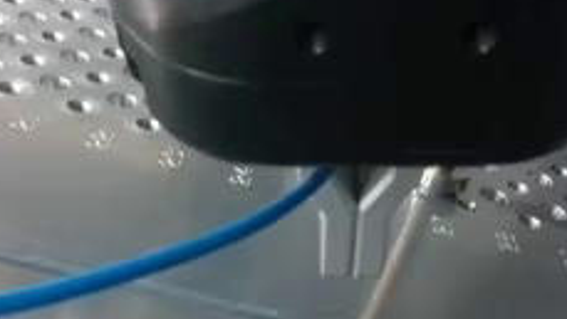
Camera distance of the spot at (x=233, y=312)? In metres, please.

Close to 0.16 metres.

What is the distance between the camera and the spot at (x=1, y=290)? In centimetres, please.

Approximately 15 centimetres.

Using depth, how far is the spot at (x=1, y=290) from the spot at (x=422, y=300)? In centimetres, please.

Just about 10 centimetres.

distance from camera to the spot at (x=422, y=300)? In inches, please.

Around 7 inches.

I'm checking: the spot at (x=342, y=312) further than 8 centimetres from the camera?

yes

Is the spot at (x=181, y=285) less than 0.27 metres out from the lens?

yes

